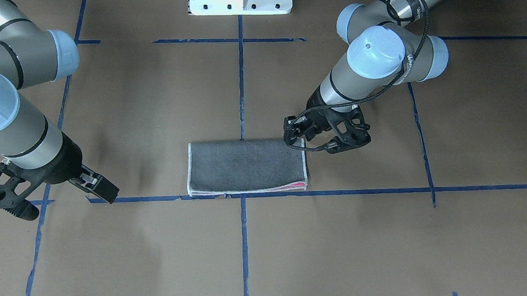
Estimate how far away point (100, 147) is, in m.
0.869
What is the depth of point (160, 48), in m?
0.973
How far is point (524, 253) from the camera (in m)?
0.811
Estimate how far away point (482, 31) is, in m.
1.045
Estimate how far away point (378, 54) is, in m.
0.587
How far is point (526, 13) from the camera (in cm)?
107.3
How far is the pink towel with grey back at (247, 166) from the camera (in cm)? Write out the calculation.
Edges: (246, 140), (248, 193)
Actual size ≈ 11.4 cm
Size in the image = √((248 − 246)² + (193 − 140)²) = 53 px
Focal length ≈ 400 px
Depth = focal length × actual size / size in the image = 400 × 11.4 / 53 = 86.0 cm
